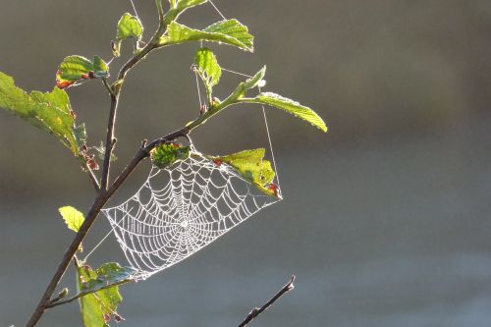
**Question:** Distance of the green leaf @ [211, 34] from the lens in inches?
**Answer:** Roughly 22.4 inches

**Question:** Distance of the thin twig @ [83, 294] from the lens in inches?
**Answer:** Roughly 22.9 inches

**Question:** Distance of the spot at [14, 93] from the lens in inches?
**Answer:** Roughly 23.3 inches

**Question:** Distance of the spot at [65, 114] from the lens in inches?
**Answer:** Roughly 23.3 inches

